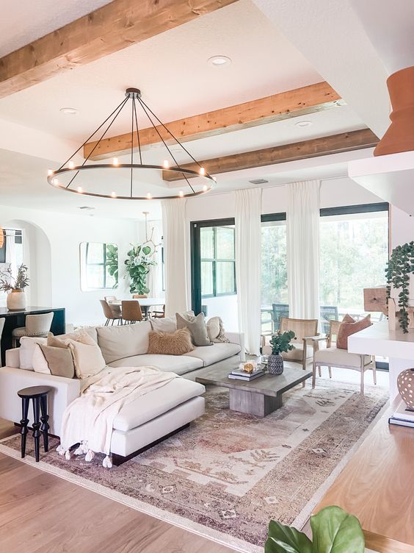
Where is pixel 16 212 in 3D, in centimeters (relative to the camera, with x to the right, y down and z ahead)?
(-410, -137, 903)

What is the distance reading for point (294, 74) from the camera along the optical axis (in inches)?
140

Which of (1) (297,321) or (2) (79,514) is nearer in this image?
(2) (79,514)

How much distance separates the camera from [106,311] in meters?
9.23

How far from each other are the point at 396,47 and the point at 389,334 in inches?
39.5

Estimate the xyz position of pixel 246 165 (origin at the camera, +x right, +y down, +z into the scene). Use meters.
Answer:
(0.57, -1.61, 6.08)

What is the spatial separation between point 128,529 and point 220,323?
12.6 feet

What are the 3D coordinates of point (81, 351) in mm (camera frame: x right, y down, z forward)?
(-1215, 719, 4051)

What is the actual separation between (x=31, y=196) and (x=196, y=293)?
139 inches

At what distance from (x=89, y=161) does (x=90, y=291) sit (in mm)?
5628

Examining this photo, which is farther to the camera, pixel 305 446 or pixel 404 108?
pixel 305 446

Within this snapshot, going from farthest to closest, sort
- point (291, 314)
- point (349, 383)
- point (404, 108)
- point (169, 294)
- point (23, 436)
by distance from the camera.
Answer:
point (169, 294) > point (291, 314) > point (349, 383) > point (23, 436) > point (404, 108)

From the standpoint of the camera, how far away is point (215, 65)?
335 centimetres

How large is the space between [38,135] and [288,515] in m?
4.64

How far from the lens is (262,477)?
9.85 ft

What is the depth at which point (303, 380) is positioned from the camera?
4.53 m

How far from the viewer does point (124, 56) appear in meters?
3.20

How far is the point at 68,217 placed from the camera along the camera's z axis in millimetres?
10102

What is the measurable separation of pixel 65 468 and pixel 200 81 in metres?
3.34

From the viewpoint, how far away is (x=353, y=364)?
4777mm

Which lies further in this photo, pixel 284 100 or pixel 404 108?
pixel 284 100

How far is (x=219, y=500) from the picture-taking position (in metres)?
2.71

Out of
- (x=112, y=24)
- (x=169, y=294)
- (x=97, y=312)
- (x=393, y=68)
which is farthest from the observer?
(x=97, y=312)
